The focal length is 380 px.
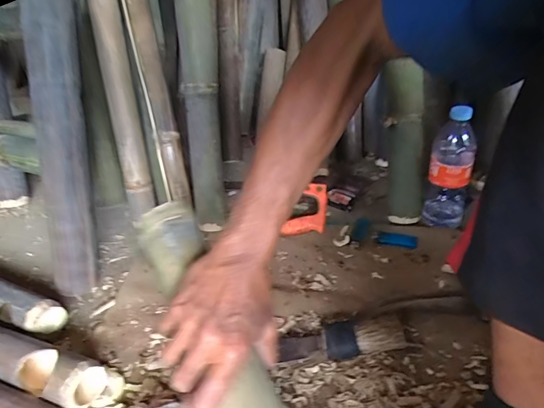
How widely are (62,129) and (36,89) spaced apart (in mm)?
65

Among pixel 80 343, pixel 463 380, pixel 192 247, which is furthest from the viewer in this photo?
pixel 80 343

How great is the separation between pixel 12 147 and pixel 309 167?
1.770 ft

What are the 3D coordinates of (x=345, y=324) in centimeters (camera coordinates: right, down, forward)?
(10.5, 17.2, 55.2)

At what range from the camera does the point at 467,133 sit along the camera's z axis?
0.65 meters

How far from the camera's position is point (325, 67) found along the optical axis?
0.35 meters

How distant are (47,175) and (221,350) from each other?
0.47m

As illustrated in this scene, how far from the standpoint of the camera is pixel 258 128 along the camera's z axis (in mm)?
1104

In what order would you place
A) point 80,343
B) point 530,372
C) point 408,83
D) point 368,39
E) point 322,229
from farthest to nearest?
point 322,229 > point 408,83 > point 80,343 > point 368,39 > point 530,372

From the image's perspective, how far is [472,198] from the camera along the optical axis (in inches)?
31.40

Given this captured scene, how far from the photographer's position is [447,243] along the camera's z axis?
70.6cm

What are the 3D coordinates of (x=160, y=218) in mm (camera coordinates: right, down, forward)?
(-122, 15, 417)

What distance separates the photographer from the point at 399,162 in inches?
28.93

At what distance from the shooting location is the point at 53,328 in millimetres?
584

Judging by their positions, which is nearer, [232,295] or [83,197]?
[232,295]

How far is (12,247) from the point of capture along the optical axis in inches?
32.24

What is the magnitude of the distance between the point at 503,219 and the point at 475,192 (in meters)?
0.59

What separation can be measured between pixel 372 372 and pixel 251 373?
0.832 ft

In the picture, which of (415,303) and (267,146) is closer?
(267,146)

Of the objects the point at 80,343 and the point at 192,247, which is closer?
the point at 192,247

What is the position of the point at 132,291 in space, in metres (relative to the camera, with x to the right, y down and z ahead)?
(-0.244, 0.153, 0.665)

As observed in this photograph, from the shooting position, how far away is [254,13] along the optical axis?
45.68 inches

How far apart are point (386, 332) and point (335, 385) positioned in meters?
0.10
